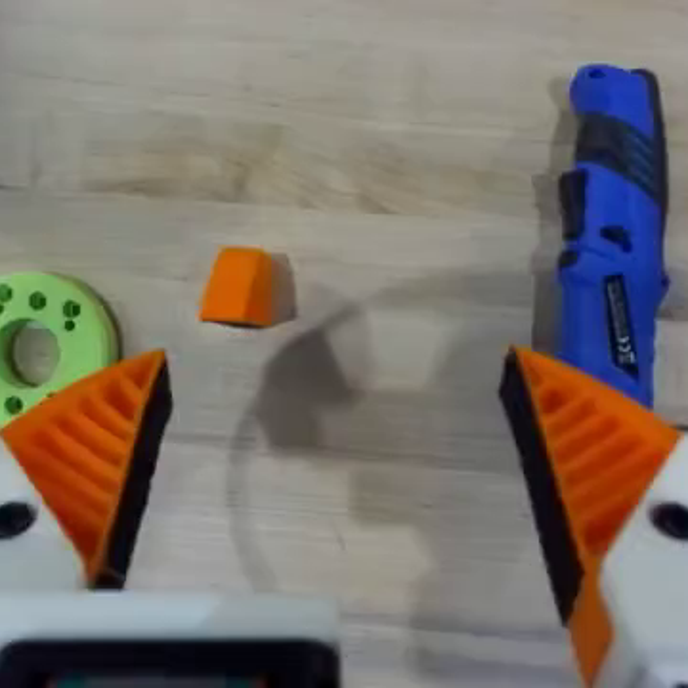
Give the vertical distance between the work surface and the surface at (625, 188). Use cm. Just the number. 4
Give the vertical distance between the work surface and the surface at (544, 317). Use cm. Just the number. 0
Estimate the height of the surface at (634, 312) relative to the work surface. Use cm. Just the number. 4
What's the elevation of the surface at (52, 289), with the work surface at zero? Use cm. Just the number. 2
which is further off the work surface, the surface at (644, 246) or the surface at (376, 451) surface at (644, 246)
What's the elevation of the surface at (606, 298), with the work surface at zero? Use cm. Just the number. 4
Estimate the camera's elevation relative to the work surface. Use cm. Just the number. 39
